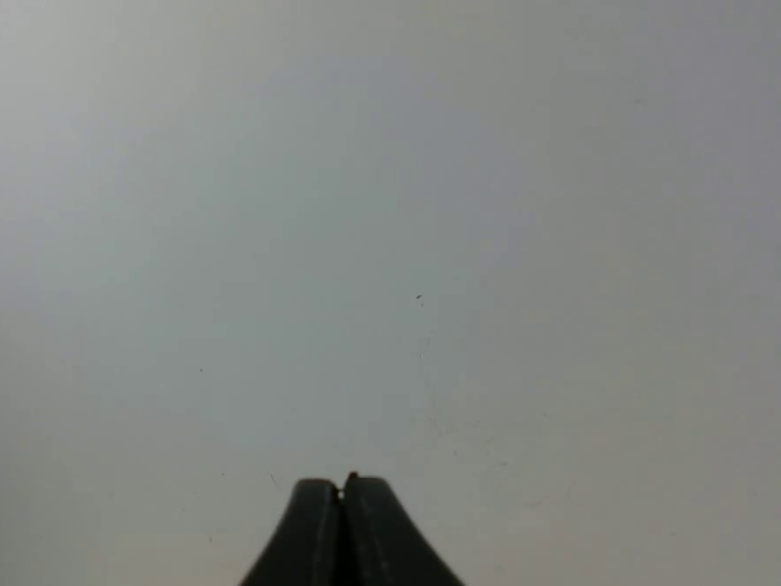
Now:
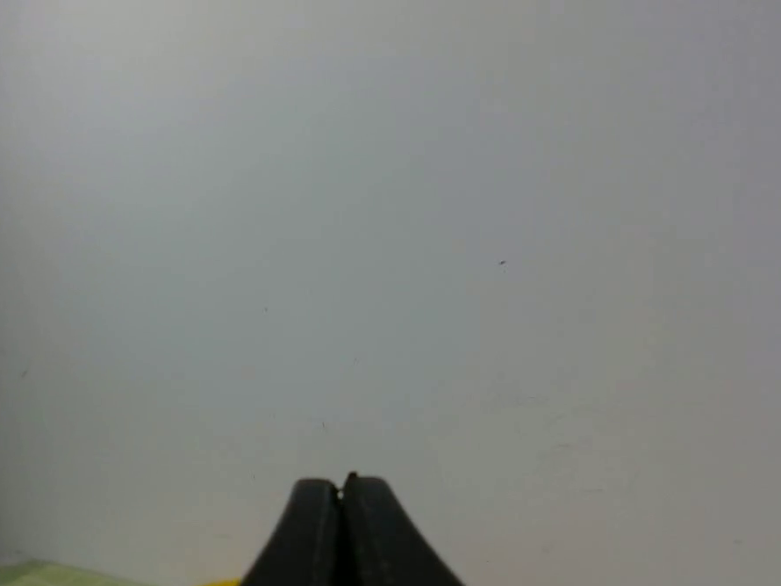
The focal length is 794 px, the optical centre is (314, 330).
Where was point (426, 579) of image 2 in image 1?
on the gripper
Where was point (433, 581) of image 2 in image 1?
on the gripper
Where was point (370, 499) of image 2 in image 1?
on the gripper
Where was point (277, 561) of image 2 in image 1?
on the gripper
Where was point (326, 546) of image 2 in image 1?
on the gripper
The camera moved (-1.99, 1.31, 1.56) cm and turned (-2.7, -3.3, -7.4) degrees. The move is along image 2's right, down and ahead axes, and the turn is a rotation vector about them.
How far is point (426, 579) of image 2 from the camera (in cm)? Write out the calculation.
Match in image 1: it moves with the camera, so can't triangulate
Depth by eye ≈ 8.5 cm
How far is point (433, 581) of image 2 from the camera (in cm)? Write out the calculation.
Match in image 1: it moves with the camera, so can't triangulate
Depth by eye ≈ 8.5 cm
